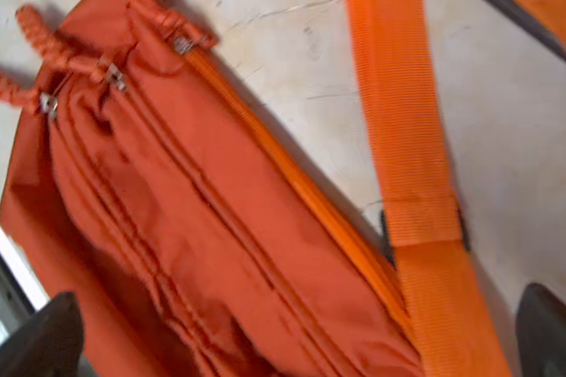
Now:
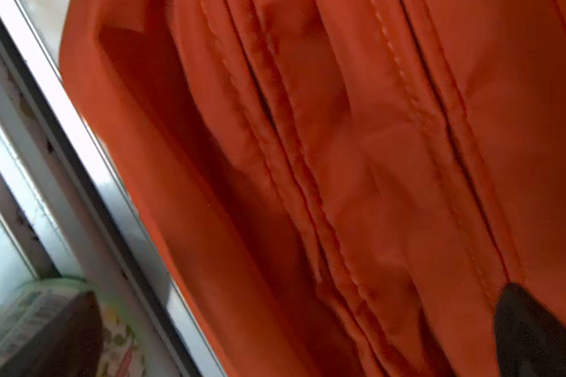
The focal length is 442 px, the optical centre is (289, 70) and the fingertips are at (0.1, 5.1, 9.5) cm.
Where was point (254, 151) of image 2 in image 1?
[106, 235]
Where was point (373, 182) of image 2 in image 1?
[184, 238]
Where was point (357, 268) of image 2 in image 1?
[190, 301]
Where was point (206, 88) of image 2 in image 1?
[75, 206]
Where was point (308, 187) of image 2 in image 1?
[144, 250]
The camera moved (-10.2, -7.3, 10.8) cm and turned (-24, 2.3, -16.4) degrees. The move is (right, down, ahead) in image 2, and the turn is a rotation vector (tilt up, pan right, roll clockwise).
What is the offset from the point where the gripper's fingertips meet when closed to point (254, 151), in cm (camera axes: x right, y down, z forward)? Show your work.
Match in image 1: (106, 235)
Lens distortion: small
Corrected for the turn = (106, 235) rotated by (24, -2.3, 16.4) degrees = (80, -12)
Disparity in x = 80 - 254 = -174 px
Pixels from centre = 80 - 289 = -209 px
Depth = (focal length · move right - pixels from centre · move ahead) / disparity = (442 · (-10.2) - (-209) · 10.8) / (-174) = (-4508.4 - (-2257.2)) / (-174) = -2251.2 / (-174) = 12.9 cm
Right of the camera ≈ -1.0 cm
Down from the camera ≈ 2.2 cm
Offset = (right, down, depth) - fingertips = (-1.0, 2.2, 12.9) - (0.1, 5.1, 9.5) = (-1.1, -2.9, 3.4) cm
Would closing now pinch that exact spot? no
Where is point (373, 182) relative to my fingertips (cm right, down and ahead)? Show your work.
Match in image 1: (184, 238)
Lens distortion: small
Corrected for the turn = (184, 238) rotated by (24, -2.3, 16.4) degrees = (155, 12)
Disparity in x = 155 - 373 = -218 px
Pixels from centre = 155 - 289 = -134 px
Depth = (focal length · move right - pixels from centre · move ahead) / disparity = (442 · (-10.2) - (-134) · 10.8) / (-218) = (-4508.4 - (-1447.2)) / (-218) = -3061.2 / (-218) = 14.0 cm
Right of the camera ≈ 2.6 cm
Down from the camera ≈ 3.3 cm
Offset = (right, down, depth) - fingertips = (2.6, 3.3, 14.0) - (0.1, 5.1, 9.5) = (2.5, -1.8, 4.5) cm
Would closing now pinch that exact spot? no
